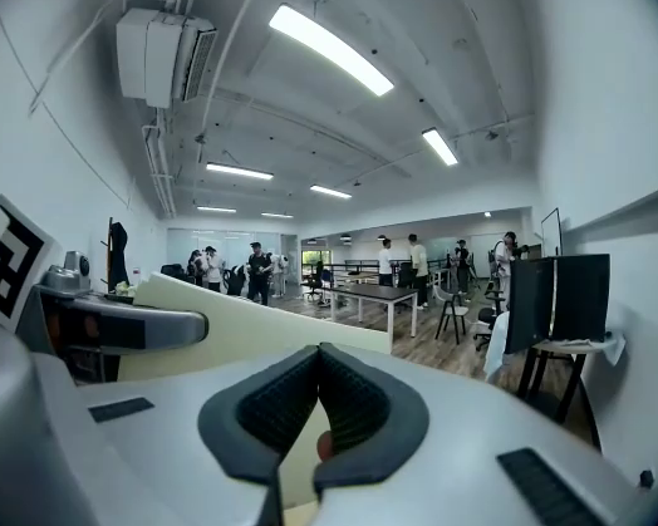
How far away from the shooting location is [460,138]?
2.329 metres

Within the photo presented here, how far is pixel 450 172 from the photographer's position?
3.735 meters

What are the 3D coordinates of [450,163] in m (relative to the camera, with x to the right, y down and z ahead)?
(2.121, -1.679, 2.730)

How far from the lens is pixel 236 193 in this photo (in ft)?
17.045

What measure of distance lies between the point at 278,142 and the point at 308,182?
2.108 metres

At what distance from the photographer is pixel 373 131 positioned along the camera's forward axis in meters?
2.886

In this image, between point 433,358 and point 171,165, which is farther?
point 171,165

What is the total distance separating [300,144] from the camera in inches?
137.40

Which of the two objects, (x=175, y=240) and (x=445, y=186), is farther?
(x=175, y=240)

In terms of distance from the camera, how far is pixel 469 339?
2383mm

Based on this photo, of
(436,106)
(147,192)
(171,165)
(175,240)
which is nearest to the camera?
(436,106)

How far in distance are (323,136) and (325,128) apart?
0.510 m

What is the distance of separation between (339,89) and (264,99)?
1.049m

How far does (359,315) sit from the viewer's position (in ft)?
12.106

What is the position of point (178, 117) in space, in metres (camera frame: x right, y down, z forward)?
(-2.533, -2.439, 2.127)

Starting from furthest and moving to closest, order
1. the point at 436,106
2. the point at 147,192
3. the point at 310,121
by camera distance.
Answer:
the point at 147,192
the point at 310,121
the point at 436,106

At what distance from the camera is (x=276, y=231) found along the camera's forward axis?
18.710 feet

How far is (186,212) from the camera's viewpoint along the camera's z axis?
15.392 feet

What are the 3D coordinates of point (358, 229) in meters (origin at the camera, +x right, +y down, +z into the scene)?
(0.914, -1.041, 5.744)

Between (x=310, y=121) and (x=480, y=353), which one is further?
(x=310, y=121)

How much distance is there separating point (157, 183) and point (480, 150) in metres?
6.310

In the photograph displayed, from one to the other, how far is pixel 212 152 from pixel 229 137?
73.6 cm

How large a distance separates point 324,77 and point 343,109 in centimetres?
67.6
